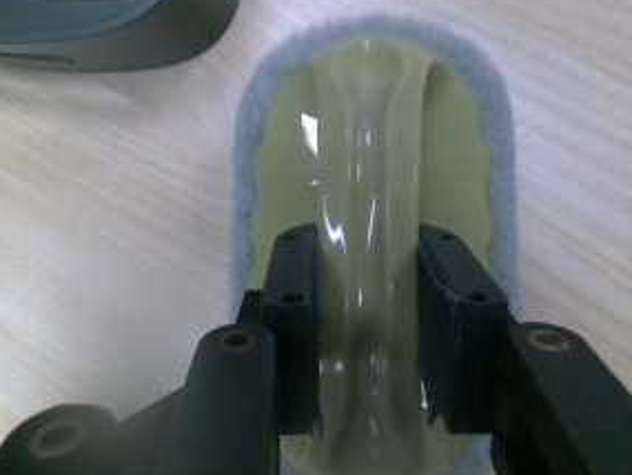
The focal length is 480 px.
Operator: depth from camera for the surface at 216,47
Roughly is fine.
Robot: approx. 6 in
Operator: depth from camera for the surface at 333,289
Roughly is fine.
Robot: approx. 4 in
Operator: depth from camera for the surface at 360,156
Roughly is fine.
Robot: approx. 4 in
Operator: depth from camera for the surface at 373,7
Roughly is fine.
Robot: approx. 6 in
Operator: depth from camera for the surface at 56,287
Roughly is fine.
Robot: approx. 7 in
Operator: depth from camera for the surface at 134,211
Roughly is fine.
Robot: approx. 7 in
